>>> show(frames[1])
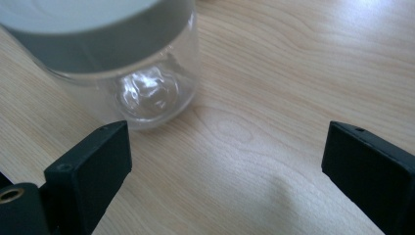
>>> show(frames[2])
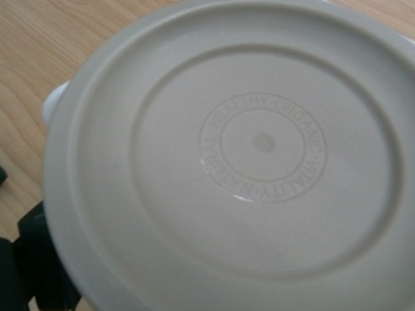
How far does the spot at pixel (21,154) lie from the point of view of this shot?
About 19.5 cm
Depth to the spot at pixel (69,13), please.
About 28.0 cm
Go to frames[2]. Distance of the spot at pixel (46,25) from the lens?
About 26.9 cm
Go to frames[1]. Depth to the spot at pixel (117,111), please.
About 15.1 cm
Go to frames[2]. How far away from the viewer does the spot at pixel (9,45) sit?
About 25.4 cm
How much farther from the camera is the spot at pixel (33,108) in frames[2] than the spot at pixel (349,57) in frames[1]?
4.5 cm
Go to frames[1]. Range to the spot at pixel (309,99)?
About 15.3 cm
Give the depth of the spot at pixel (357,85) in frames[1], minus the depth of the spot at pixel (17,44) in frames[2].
-9.8 cm
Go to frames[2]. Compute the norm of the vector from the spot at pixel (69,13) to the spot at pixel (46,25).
About 2.5 cm
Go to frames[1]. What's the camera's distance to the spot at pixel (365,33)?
About 18.2 cm
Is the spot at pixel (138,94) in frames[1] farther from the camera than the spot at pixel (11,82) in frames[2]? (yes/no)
No
